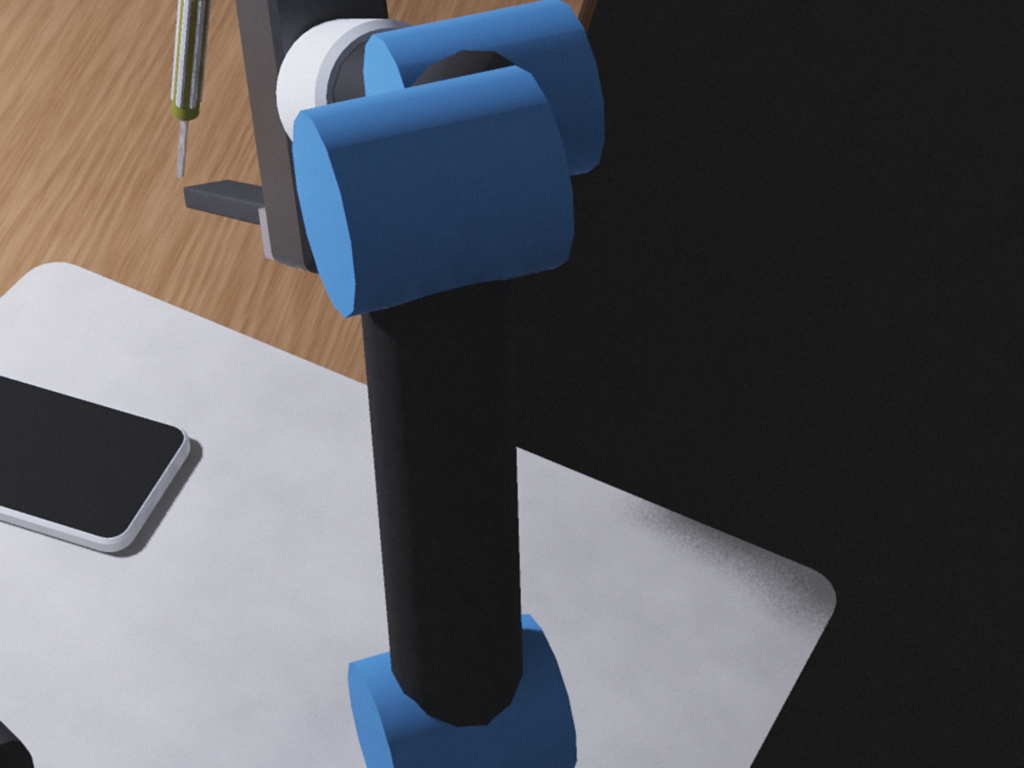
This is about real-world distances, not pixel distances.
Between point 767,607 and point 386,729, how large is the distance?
0.250 metres

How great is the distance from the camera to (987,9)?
7.457 ft

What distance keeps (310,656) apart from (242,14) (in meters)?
0.253

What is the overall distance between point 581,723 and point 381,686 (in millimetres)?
173

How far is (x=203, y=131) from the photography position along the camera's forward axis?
1.043 meters

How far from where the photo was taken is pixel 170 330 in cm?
94.0

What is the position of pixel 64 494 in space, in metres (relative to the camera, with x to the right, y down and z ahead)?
(-0.187, 0.046, 0.858)

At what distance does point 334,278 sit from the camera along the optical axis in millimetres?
538

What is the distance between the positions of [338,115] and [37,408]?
0.415 meters

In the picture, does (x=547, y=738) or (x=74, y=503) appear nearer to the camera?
(x=547, y=738)

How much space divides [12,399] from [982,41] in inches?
61.76

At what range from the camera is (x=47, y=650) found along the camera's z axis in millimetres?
812

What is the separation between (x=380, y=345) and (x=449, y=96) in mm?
72

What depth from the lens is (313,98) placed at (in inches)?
27.08

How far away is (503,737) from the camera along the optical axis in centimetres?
64.1

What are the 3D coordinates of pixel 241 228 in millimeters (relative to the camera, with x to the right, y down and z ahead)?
(-131, -75, 992)

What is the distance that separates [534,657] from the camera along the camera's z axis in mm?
649

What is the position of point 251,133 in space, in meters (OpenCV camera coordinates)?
(-0.132, -0.127, 1.043)

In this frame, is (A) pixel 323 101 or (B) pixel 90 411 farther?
(B) pixel 90 411

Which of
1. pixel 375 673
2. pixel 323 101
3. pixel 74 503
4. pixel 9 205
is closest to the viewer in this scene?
pixel 375 673

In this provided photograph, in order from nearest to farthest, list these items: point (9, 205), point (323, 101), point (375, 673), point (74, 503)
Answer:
point (375, 673), point (323, 101), point (74, 503), point (9, 205)

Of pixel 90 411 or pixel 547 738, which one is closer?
pixel 547 738

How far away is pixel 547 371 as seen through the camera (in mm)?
1859
